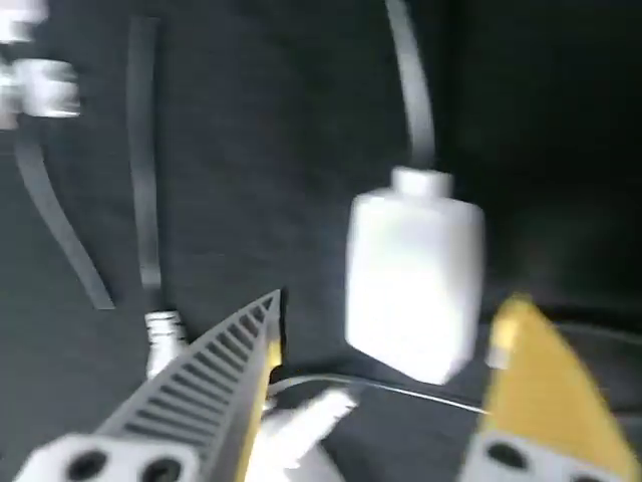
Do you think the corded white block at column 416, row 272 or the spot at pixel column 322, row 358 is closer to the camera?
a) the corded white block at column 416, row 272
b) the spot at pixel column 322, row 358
a
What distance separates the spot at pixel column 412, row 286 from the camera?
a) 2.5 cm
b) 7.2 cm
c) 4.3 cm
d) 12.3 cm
d
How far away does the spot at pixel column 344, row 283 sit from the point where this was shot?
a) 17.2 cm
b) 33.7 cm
a
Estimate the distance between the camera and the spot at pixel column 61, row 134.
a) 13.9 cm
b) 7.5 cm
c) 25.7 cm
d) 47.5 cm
c
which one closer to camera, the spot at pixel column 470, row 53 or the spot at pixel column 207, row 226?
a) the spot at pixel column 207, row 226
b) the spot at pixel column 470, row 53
b
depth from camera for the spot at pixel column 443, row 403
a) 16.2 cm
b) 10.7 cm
a
